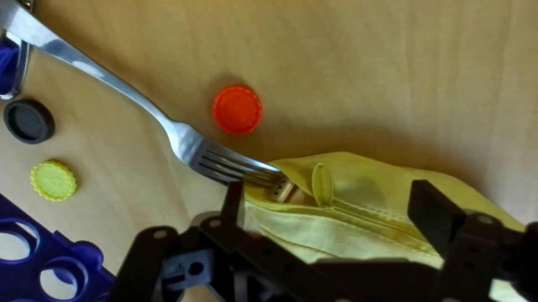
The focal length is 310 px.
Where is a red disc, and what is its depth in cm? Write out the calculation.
Pixel: (237, 110)
Endpoints: (211, 110), (262, 110)
Size in pixels = 262 - 211 = 51 px
Real size ≈ 3.3 cm
Depth = focal length × real size / size in pixels = 310 × 3.3 / 51 = 20.1 cm
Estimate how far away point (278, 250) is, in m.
0.09
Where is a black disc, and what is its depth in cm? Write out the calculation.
Pixel: (28, 121)
Endpoints: (20, 99), (38, 143)
Size in pixels = √((38 - 20)² + (143 - 99)²) = 48 px
Real size ≈ 3.1 cm
Depth = focal length × real size / size in pixels = 310 × 3.1 / 48 = 20.0 cm
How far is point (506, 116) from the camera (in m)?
0.18
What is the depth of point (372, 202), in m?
0.18
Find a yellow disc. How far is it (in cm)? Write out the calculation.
Pixel: (53, 180)
Endpoints: (37, 165), (69, 197)
Size in pixels = √((69 - 37)² + (197 - 165)²) = 45 px
Real size ≈ 3.2 cm
Depth = focal length × real size / size in pixels = 310 × 3.2 / 45 = 22.0 cm
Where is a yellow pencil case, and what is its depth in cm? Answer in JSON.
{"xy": [361, 184], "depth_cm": 18.6}
